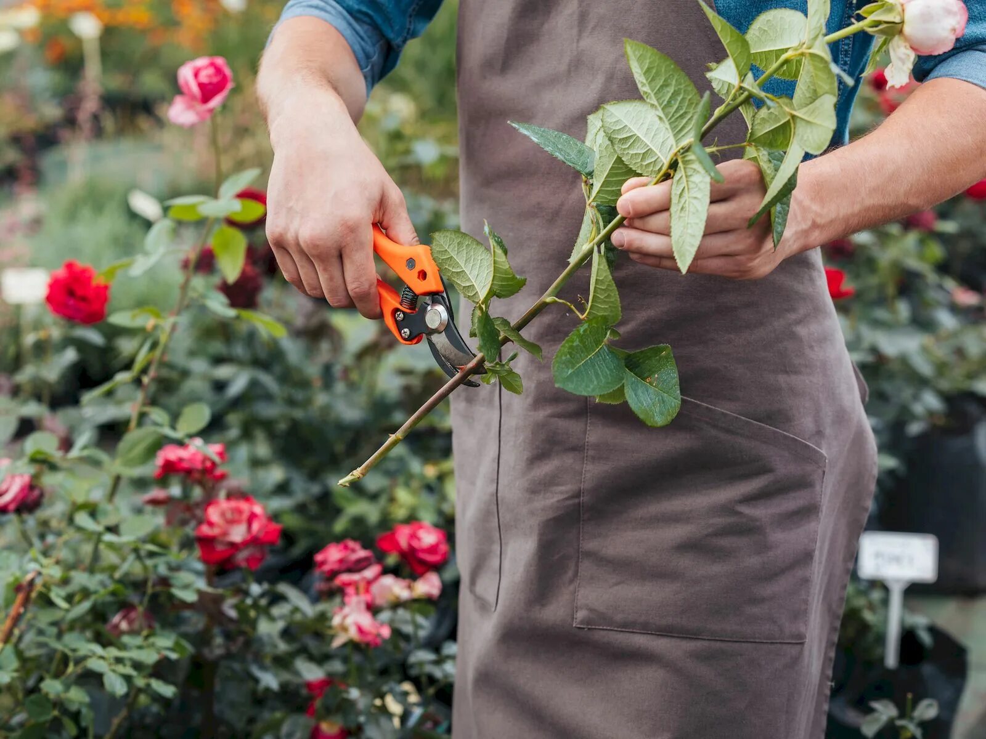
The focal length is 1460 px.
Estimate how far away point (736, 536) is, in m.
1.057
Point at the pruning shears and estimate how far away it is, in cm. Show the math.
Pixel: (420, 303)
Endpoints: (374, 225), (473, 387)
Apparent span = sqrt((473 - 374)**2 + (387 - 225)**2) = 190 px
Real span ~ 13.1 cm
Depth = focal length * real span / apparent span = 1460 * 13.1 / 190 = 100.7 cm
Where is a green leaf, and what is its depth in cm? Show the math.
Pixel: (688, 208)
Endpoints: (683, 273), (692, 152)
Apparent span = sqrt((692 - 683)**2 + (273 - 152)**2) = 121 px
Real span ~ 6.9 cm
Depth = focal length * real span / apparent span = 1460 * 6.9 / 121 = 83.3 cm
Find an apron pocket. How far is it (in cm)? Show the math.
Pixel: (697, 526)
Endpoints: (583, 499), (813, 554)
Apparent span = sqrt((813 - 583)**2 + (554 - 499)**2) = 236 px
Real span ~ 17.3 cm
Depth = focal length * real span / apparent span = 1460 * 17.3 / 236 = 107.0 cm
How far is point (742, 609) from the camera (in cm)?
105.8
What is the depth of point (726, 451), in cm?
105.8
